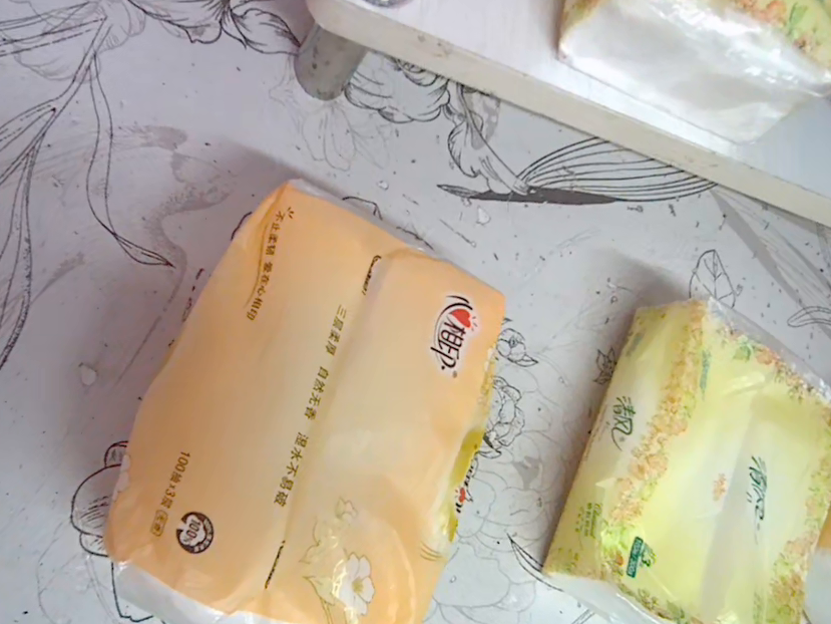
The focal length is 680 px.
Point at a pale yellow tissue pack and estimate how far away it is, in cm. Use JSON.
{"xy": [309, 428], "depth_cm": 20.7}
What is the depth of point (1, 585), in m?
0.212
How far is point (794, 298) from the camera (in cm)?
35.5
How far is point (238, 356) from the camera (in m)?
0.208
